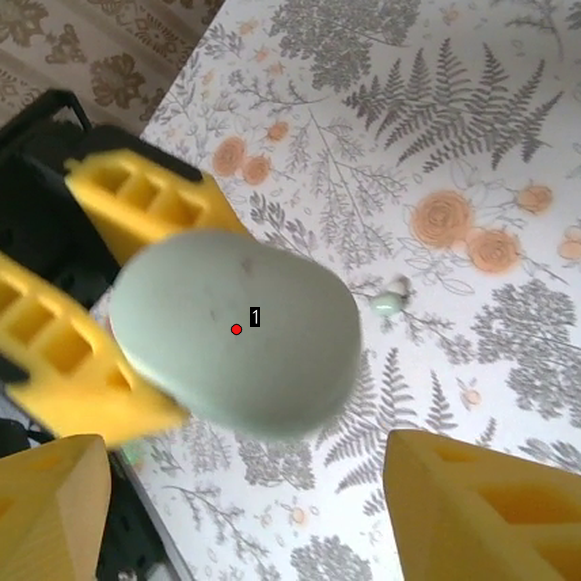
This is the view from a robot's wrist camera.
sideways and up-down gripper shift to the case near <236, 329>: left by 0.2 cm, then up by 1.3 cm
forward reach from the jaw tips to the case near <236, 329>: 2.1 cm
